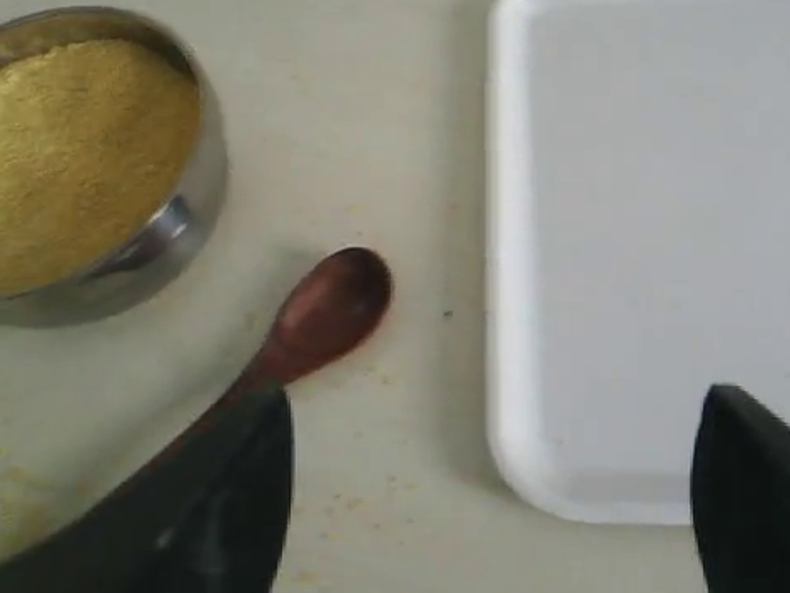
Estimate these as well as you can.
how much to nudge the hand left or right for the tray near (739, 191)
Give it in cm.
Right: 10.2 cm

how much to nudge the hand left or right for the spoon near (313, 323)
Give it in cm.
Left: 7.2 cm

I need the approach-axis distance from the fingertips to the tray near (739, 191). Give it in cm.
Approximately 22.3 cm

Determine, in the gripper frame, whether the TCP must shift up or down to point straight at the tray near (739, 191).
Down

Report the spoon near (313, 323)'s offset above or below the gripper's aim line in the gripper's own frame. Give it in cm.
Down: 7.8 cm

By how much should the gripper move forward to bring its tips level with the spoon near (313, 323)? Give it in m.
Approximately 0.190 m

